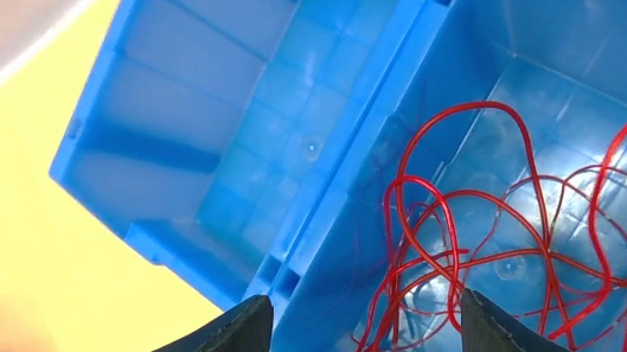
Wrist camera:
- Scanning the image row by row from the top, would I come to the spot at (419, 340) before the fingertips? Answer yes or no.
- No
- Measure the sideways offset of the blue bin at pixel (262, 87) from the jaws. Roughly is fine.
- Left by 78 mm
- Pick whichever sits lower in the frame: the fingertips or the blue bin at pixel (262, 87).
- The fingertips
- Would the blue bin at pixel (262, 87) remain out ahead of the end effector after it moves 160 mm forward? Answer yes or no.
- Yes
